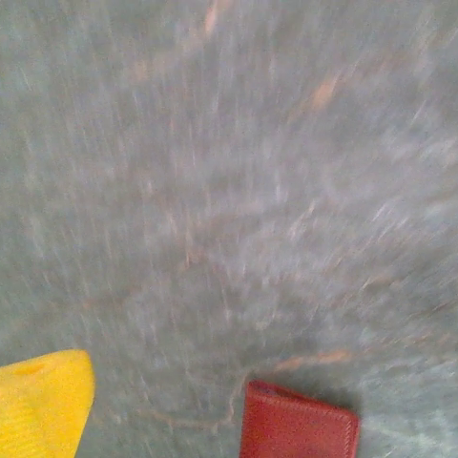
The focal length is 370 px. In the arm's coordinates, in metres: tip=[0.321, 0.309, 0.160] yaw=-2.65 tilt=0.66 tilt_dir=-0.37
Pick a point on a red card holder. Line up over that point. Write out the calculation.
Red card holder: pixel (285, 424)
Spot straight below the gripper: (385, 290)
Gap right in the picture ≈ -0.060 m
Gap up in the picture ≈ -0.086 m
Picture right, in the arm's axes = (cos(yaw), sin(yaw)) = (cos(-2.65), sin(-2.65)) = (-0.882, -0.472)
Picture up, in the arm's axes = (-sin(yaw), cos(yaw)) = (0.472, -0.882)
Move = gap right * picture right + gap up * picture up = -0.060 * (-0.882, -0.472) + (-0.086) * (0.472, -0.882) = (0.012, 0.104) m
New position = tip + move = (0.321, 0.309) + (0.012, 0.104) = (0.333, 0.413) m
Distance to move = sqrt(0.012^2 + 0.104^2) = 0.105 m
Lined up before the move (within 0.02 m)? 0.105 >= 0.02, so no
